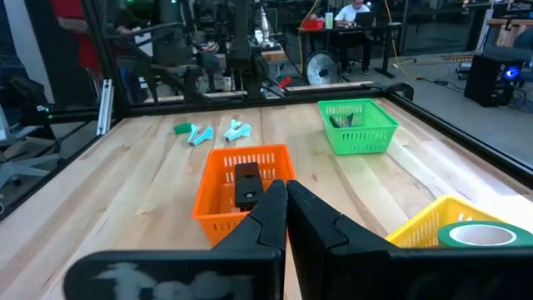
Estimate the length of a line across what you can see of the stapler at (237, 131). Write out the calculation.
Actual size: about 4.8 cm
Edges: (228, 129), (250, 135)
Size in the image = sqrt((250 - 228)^2 + (135 - 129)^2) = 23 px
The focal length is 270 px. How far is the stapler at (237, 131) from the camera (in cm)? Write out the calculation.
Depth = focal length * actual size / size in the image = 270 * 4.8 / 23 = 56.3 cm
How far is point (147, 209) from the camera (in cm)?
37.2
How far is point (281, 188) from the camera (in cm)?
9.6
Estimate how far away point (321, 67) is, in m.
3.190
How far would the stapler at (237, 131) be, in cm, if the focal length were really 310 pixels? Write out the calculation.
Depth = focal length * actual size / size in the image = 310 * 4.8 / 23 = 64.7 cm
